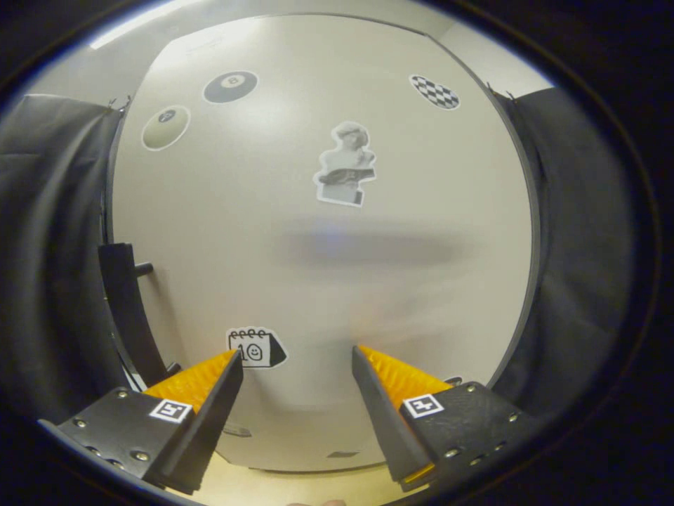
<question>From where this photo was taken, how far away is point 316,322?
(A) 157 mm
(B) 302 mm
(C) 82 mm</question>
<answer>(A) 157 mm</answer>
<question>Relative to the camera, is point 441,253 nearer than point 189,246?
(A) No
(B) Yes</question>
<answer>(A) No</answer>
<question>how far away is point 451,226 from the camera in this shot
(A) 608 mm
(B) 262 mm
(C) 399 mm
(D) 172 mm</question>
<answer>(D) 172 mm</answer>
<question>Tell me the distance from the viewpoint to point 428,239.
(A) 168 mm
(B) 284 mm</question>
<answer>(A) 168 mm</answer>
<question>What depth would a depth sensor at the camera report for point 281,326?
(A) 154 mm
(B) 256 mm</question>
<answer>(A) 154 mm</answer>
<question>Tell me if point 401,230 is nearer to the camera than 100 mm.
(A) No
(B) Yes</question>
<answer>(A) No</answer>
